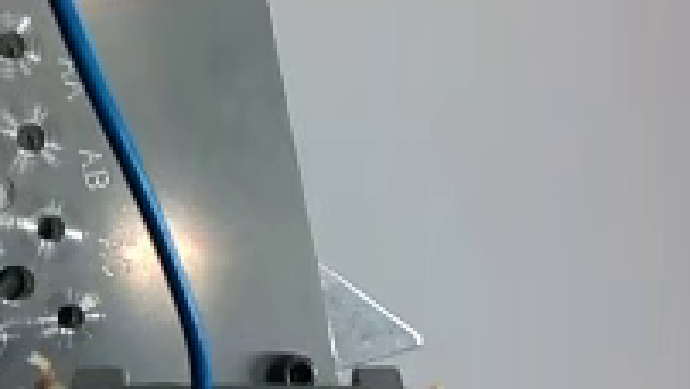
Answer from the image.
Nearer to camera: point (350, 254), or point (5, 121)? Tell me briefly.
The closer one is point (5, 121).
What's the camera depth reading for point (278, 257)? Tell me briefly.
0.243 meters.
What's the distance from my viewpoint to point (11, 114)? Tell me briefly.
Roughly 0.215 meters from the viewpoint.
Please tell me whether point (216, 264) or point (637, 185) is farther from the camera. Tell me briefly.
That would be point (637, 185).
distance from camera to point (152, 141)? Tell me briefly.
I'd say 0.230 meters.
